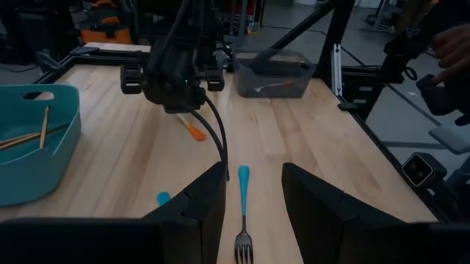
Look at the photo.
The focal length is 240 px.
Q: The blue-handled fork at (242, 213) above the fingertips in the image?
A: No.
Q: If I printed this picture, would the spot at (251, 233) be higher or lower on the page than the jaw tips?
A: Lower.
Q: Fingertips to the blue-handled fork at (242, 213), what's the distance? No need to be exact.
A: About 238 millimeters.
